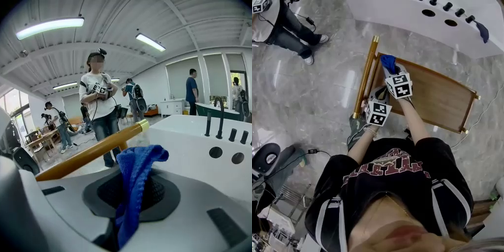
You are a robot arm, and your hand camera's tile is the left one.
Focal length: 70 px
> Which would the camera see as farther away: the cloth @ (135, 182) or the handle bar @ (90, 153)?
the handle bar
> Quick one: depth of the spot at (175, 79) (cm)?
about 263 cm
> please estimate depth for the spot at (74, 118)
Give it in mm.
about 4148 mm
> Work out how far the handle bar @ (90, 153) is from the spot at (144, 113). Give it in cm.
about 384 cm
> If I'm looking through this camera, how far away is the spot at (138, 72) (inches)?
about 150 in
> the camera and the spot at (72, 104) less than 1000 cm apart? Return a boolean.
true
